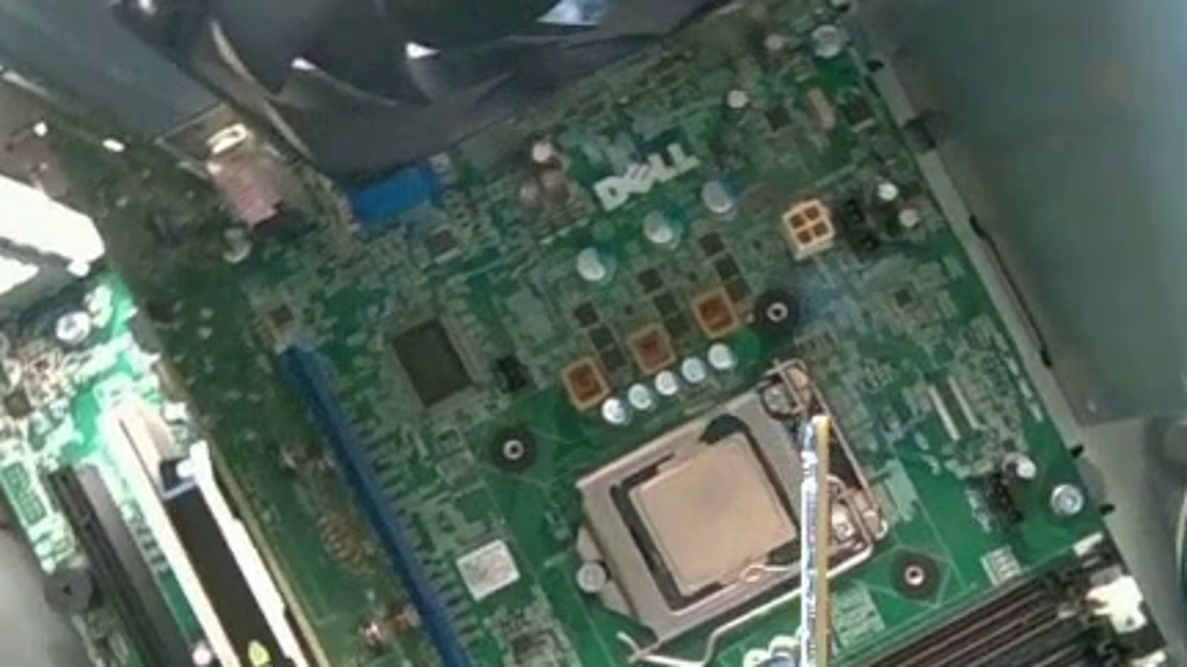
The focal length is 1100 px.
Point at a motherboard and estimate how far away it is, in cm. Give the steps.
Pixel: (397, 480)
Edges: (78, 627), (1024, 371)
Size in the image = √((1024 - 78)² + (627 - 371)²) = 980 px
Real size ≈ 24.9 cm
Depth = focal length · real size / size in the image = 1100 · 24.9 / 980 = 27.9 cm
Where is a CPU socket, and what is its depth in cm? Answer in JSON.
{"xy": [689, 516], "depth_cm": 27.1}
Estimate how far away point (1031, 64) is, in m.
0.212
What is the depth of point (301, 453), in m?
0.242
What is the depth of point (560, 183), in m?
0.268
